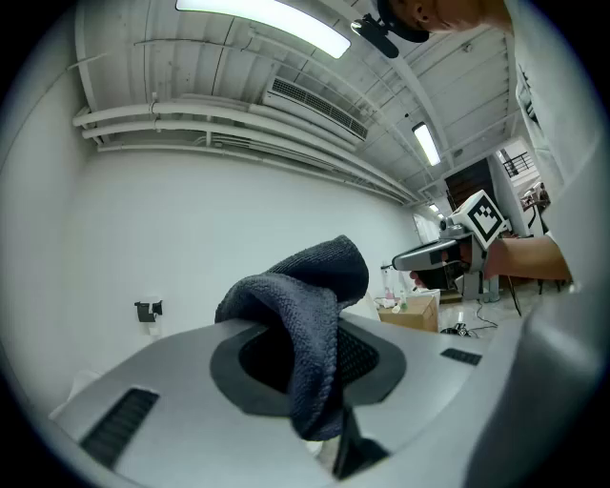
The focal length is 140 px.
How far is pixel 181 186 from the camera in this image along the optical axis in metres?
1.009

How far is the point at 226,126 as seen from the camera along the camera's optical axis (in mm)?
1000

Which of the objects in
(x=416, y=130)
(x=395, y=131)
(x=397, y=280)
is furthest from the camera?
(x=397, y=280)

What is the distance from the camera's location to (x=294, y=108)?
1.072m

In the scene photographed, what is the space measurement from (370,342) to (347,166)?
2.119 metres

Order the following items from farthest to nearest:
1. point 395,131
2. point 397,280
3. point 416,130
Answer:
point 397,280, point 395,131, point 416,130

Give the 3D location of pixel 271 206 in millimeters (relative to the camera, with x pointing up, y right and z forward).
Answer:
(368, -343, 1441)

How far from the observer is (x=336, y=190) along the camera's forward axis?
6.867 feet

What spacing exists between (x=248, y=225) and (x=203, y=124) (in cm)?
102.6

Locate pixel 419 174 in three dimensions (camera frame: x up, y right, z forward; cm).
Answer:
(152.1, 261.8, 256.3)

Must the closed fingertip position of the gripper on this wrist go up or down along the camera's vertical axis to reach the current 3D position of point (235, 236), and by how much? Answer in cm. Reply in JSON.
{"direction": "up", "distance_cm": 9.6}

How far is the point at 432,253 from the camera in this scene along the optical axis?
16.9 cm

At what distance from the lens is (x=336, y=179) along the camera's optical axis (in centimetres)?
198.9

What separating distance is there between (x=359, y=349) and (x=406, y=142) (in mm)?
2496

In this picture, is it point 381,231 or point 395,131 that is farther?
point 381,231

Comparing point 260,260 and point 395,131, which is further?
point 395,131

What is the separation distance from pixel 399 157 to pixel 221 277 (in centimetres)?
317.7

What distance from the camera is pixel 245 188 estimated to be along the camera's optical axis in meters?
1.338

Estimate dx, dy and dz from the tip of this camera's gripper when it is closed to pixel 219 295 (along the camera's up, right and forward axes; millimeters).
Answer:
(-367, -663, 870)

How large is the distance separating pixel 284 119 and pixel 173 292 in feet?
5.808

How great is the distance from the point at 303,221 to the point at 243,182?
30.10 inches

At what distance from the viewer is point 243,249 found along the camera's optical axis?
3.874 ft

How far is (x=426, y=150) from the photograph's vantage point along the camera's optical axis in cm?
140.9

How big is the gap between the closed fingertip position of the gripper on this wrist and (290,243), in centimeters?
133.2

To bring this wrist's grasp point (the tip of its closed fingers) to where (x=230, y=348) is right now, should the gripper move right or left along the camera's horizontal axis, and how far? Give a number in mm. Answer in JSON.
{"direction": "left", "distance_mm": 44}

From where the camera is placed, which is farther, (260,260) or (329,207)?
(329,207)

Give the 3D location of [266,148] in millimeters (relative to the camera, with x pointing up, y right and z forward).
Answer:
(1061, -429, 1428)
